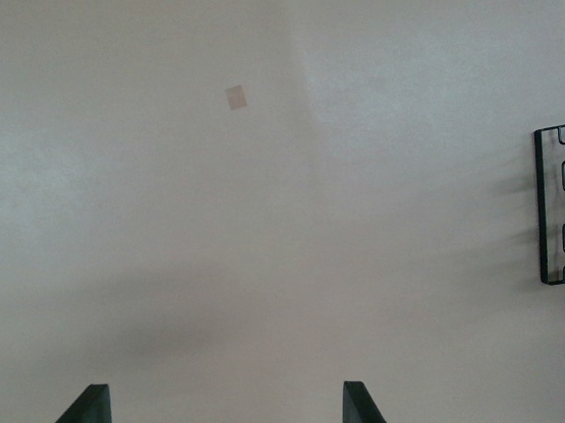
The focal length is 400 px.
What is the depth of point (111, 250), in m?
0.59
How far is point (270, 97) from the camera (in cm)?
54.8
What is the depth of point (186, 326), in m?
0.60
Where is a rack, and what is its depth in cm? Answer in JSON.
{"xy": [557, 206], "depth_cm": 56.1}
